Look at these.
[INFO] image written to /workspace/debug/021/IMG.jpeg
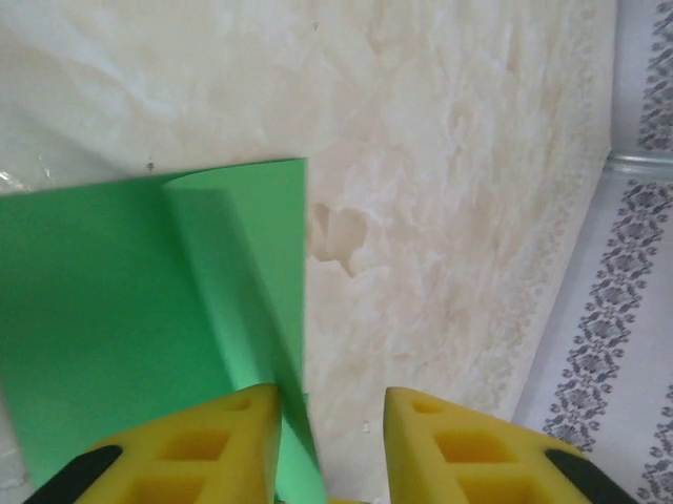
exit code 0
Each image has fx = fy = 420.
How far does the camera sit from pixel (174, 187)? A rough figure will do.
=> about 110 mm
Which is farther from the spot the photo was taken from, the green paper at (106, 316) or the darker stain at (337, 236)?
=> the darker stain
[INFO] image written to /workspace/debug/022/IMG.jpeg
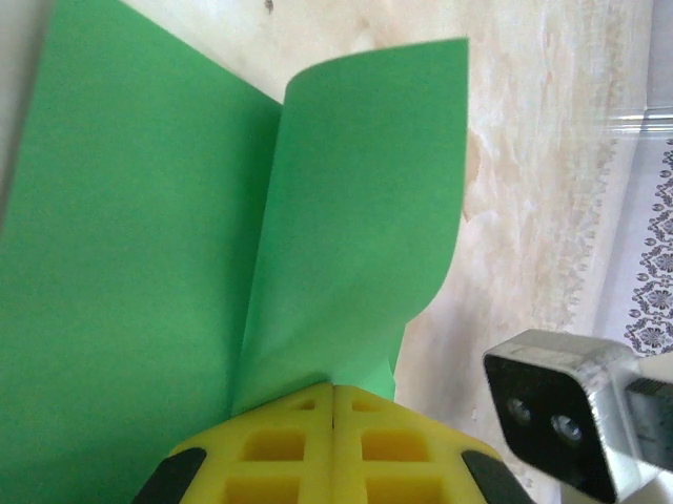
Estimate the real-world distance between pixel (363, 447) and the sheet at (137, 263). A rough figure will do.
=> about 48 mm
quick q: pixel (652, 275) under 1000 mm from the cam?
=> yep
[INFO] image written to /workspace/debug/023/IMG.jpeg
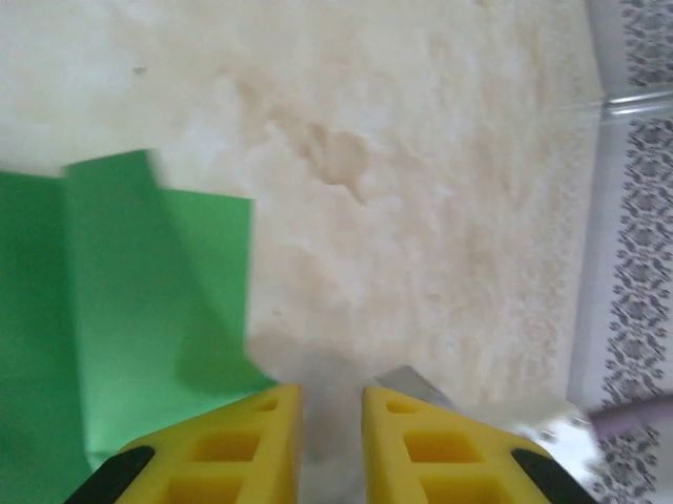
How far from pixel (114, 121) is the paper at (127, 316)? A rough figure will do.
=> about 51 mm
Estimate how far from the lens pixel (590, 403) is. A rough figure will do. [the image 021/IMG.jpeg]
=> about 641 mm
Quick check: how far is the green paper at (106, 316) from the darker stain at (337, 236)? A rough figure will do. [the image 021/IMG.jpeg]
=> about 94 mm
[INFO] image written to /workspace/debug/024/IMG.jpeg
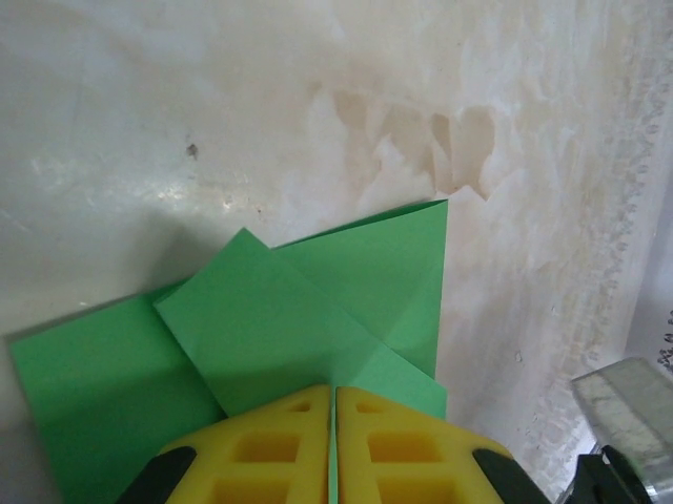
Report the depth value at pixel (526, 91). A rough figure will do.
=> about 146 mm
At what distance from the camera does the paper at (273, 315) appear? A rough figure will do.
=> about 77 mm
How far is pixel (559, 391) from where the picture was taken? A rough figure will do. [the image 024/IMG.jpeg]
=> about 300 mm
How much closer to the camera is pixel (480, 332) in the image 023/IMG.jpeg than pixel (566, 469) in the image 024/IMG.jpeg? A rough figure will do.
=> 89 mm
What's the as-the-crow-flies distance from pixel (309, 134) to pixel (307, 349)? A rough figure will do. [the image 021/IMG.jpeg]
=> about 89 mm
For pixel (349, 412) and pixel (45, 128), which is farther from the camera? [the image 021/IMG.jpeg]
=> pixel (349, 412)
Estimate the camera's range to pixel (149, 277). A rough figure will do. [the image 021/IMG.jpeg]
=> about 112 mm
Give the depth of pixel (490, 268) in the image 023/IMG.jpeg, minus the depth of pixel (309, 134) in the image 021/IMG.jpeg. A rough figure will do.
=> 177 mm
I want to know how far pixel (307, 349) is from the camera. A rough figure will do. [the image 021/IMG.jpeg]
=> about 178 mm
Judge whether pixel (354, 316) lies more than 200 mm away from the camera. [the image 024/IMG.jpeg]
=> nope
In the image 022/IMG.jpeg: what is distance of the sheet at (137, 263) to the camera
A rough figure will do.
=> about 57 mm
